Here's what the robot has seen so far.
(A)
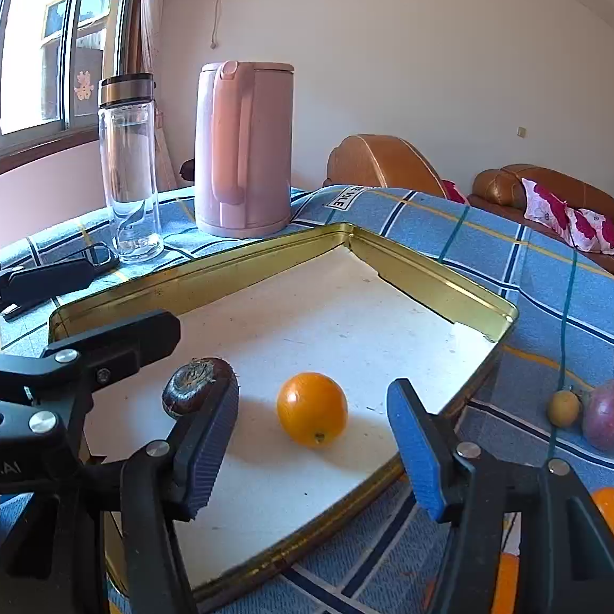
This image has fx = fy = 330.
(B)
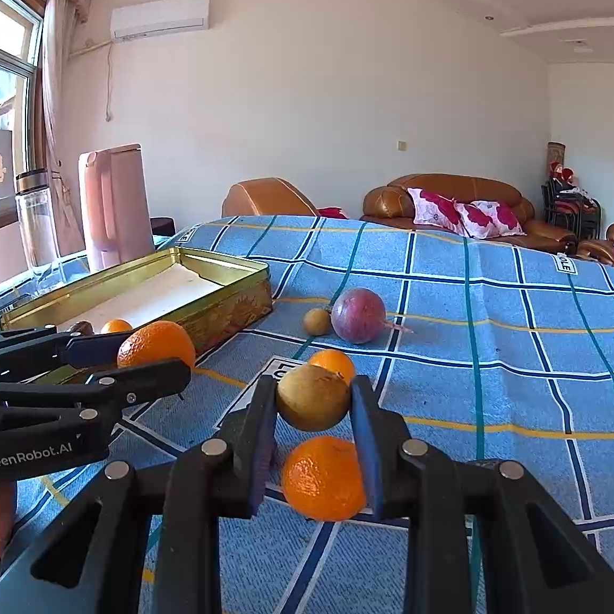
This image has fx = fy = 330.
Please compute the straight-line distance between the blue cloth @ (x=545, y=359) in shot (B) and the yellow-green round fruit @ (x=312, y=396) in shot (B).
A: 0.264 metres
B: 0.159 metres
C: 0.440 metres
A
